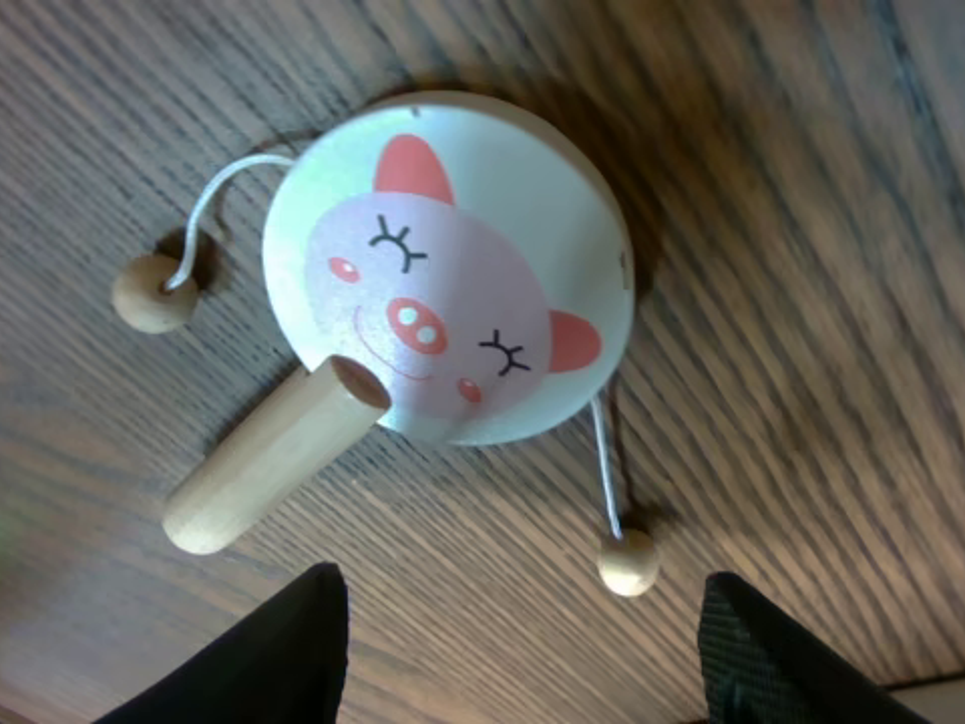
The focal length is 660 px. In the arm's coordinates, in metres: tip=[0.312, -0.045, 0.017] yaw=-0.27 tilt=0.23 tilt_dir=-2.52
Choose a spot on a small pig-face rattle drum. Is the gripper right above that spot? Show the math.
Small pig-face rattle drum: pixel (447, 250)
Going straight down, the gripper lands at: (544, 465)
Offset right in the picture ≈ -0.012 m
Offset up in the picture ≈ 0.047 m
Picture right, in the arm's axes = (cos(yaw), sin(yaw)) = (cos(-0.27), sin(-0.27)) = (0.964, -0.267)
Picture up, in the arm's axes = (-sin(yaw), cos(yaw)) = (0.267, 0.964)
Move = offset right × picture right + offset up × picture up = -0.012 × (0.964, -0.267) + 0.047 × (0.267, 0.964) = (0.001, 0.049) m
Goal = tip + move = (0.312, -0.045) + (0.001, 0.049) = (0.313, 0.004) m
Distance to move = √(0.001² + 0.049²) = 0.049 m
Lined up (within 0.02 m)? 0.049 ≥ 0.02, so no
